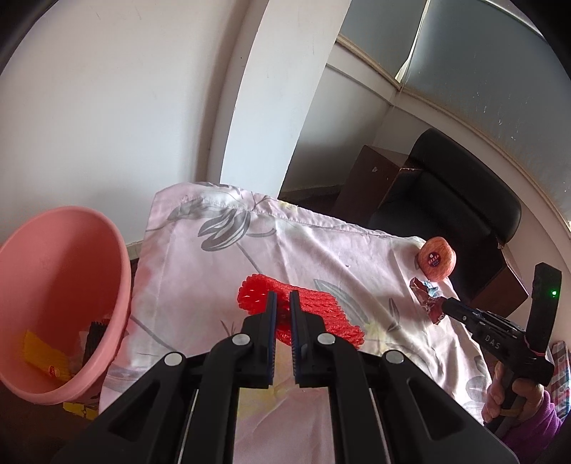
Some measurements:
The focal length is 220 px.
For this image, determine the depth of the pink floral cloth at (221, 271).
I'd estimate 9.2 in.

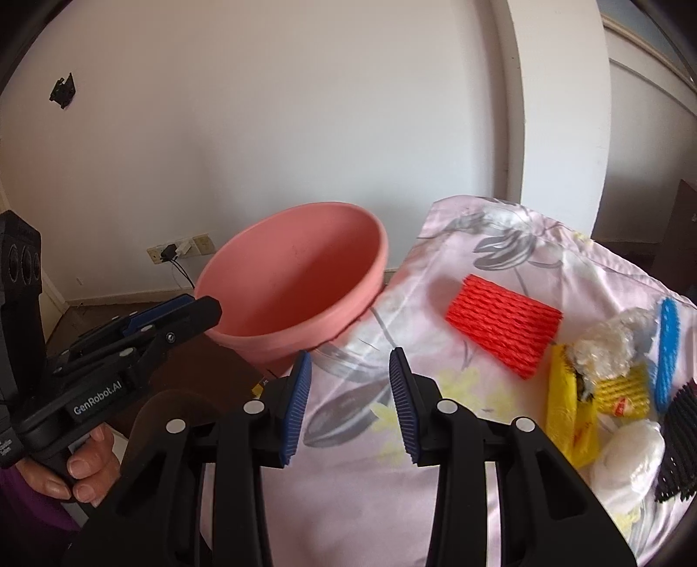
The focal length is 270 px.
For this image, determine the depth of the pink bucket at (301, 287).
I'd estimate 16.5 in.

